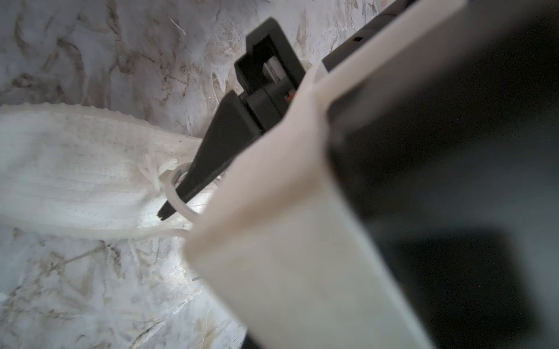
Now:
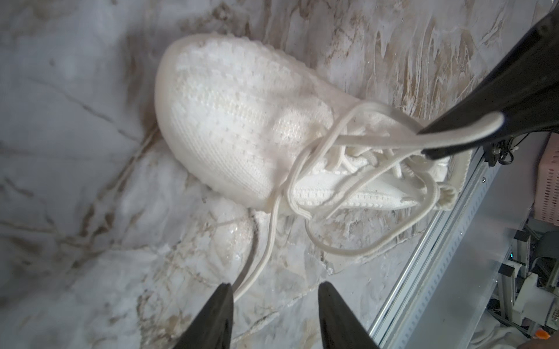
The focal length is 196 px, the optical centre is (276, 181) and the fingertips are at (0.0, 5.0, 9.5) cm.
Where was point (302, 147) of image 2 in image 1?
[130, 182]
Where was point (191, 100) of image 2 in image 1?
out of view
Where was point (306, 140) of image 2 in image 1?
[133, 176]
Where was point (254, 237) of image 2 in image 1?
[115, 263]
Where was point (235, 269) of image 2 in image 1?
[99, 295]
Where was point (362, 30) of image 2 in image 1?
[195, 74]
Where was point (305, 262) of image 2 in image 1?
[184, 270]
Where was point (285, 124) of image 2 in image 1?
[105, 167]
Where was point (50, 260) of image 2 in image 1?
out of view
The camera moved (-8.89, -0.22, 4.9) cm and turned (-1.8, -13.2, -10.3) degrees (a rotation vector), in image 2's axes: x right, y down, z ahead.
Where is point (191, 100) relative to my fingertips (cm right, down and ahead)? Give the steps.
Same point in image 1: out of view, so can't triangulate
Depth ~ 8.4 cm
Right of the camera ~ -3.6 cm
Down from the camera ~ -3.2 cm
Offset = (right, down, depth) - fingertips = (-3.6, -3.2, 8.4) - (0.0, 5.0, 9.5) = (-3.6, -8.2, -1.1) cm
If I closed now, would that point be between the fingertips? no
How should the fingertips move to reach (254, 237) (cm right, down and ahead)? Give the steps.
Same point in image 1: (115, 263)
Lens distortion: small
Corrected for the turn = (115, 263) rotated by (1.8, 13.2, 10.3) degrees = (171, 223)
Disparity in x = 171 - 254 = -83 px
Pixels from centre = 171 - 276 = -105 px
Depth = (focal length * move right - pixels from centre * move ahead) / disparity = (196 * (-8.89) - (-105) * 4.9) / (-83) = (-1742.44 - (-514.5)) / (-83) = -1227.94 / (-83) = 14.8 cm
Right of the camera ~ -1.7 cm
Down from the camera ~ 4.0 cm
Offset = (right, down, depth) - fingertips = (-1.7, 4.0, 14.8) - (0.0, 5.0, 9.5) = (-1.7, -1.0, 5.3) cm
If I closed now, would that point be between the fingertips? no
